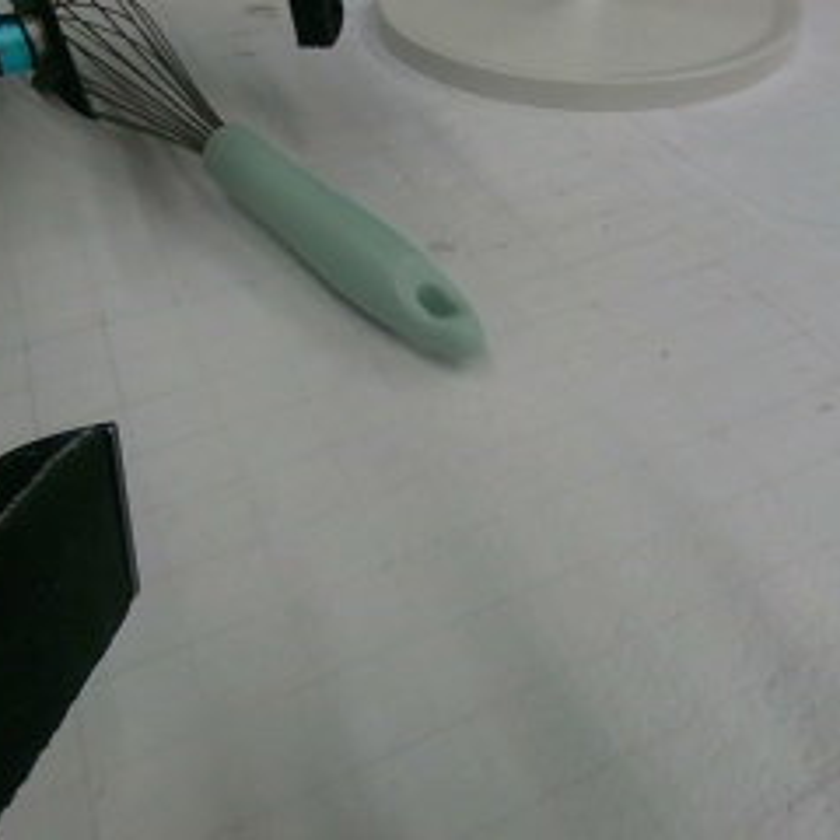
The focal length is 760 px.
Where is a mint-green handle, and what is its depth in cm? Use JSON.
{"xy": [351, 246], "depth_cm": 22.6}
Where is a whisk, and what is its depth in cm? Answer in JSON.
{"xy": [313, 222], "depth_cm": 23.5}
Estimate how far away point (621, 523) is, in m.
0.183
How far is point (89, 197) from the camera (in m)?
0.288
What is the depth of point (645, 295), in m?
0.239
